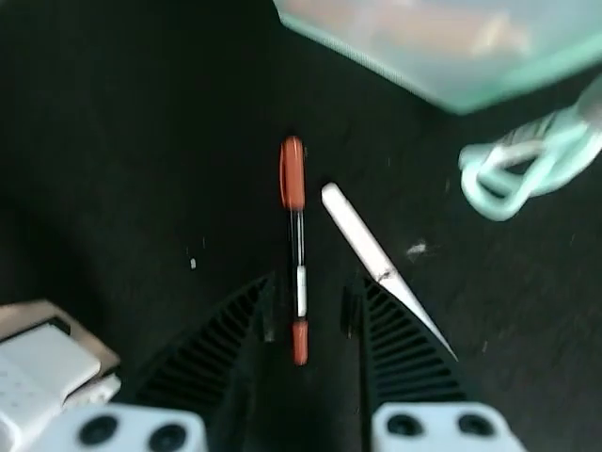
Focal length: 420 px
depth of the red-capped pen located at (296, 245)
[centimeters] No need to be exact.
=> 28 centimetres
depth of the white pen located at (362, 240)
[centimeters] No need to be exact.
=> 28 centimetres
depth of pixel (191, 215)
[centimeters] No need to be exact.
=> 28 centimetres
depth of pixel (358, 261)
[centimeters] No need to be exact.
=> 28 centimetres
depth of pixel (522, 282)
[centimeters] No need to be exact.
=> 28 centimetres
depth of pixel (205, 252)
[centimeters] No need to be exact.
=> 28 centimetres
